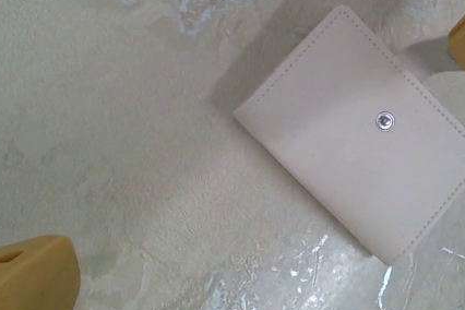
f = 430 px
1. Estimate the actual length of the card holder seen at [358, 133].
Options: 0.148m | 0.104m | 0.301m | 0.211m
0.104m
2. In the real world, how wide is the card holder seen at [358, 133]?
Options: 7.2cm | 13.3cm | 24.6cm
7.2cm
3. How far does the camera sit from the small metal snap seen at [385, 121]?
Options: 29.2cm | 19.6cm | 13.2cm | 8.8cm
19.6cm
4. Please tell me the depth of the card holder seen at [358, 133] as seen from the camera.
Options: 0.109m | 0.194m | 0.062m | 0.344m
0.194m
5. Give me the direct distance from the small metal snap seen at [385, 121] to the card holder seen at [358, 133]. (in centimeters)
1.4cm
